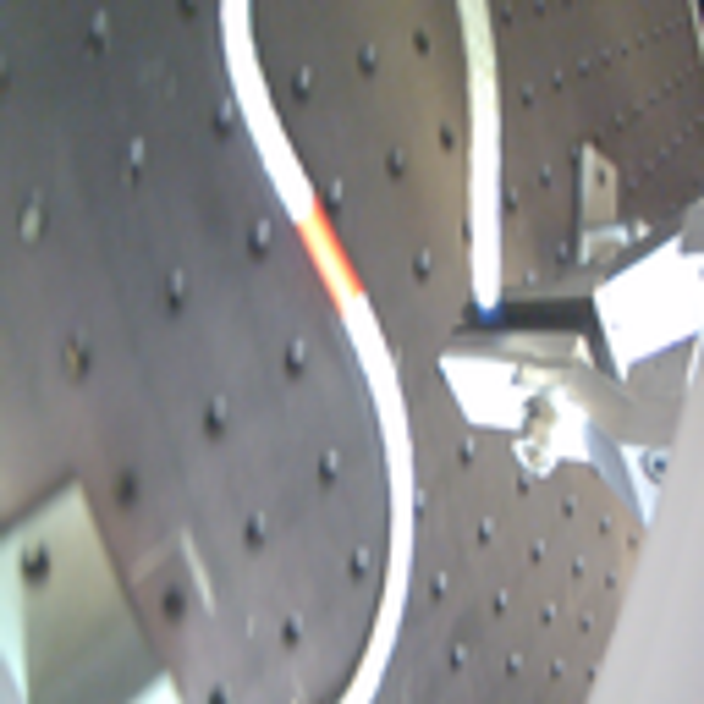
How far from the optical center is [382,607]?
0.167 metres

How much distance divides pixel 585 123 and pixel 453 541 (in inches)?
5.90

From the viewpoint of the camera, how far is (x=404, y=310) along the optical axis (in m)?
0.170

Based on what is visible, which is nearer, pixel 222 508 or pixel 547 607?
pixel 222 508

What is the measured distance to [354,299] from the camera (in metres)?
0.157

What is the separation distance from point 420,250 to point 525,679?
138 millimetres

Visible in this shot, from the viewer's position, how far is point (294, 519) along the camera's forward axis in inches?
5.86

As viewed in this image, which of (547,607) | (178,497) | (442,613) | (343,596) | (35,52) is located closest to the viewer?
(35,52)

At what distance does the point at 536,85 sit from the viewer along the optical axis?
0.212 metres

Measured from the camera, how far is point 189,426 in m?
0.132

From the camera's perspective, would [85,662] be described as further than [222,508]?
No

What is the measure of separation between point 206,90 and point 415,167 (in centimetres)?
6.8

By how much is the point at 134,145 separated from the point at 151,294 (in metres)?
0.026

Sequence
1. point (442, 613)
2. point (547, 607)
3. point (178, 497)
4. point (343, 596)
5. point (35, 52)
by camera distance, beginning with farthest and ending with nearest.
point (547, 607) > point (442, 613) > point (343, 596) > point (178, 497) > point (35, 52)

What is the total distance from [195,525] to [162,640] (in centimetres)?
2.3

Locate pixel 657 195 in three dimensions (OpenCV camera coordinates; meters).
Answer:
(0.168, -0.063, 0.280)

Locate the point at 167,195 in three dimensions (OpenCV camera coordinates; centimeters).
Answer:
(-4.2, -2.7, 12.8)

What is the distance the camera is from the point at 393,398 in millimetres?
167

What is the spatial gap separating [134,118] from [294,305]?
0.176 ft

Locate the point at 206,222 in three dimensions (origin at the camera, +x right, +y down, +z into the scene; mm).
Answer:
(-34, -23, 134)

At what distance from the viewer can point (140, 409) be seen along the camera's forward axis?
124 mm

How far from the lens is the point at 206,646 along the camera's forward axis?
0.439 feet

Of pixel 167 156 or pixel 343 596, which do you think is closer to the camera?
pixel 167 156
